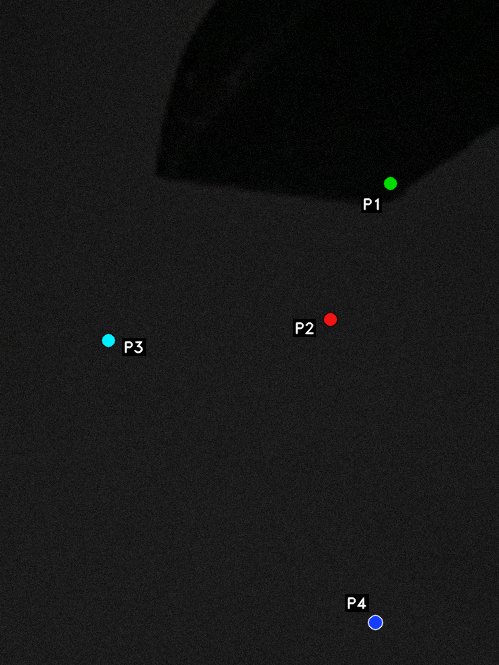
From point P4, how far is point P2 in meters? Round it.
0.06 m

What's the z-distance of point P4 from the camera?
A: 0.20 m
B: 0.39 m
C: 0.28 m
A

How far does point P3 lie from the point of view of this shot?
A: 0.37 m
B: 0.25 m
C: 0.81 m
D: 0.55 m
B

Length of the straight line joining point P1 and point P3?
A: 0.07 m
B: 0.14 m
B

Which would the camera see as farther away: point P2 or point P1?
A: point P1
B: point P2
B

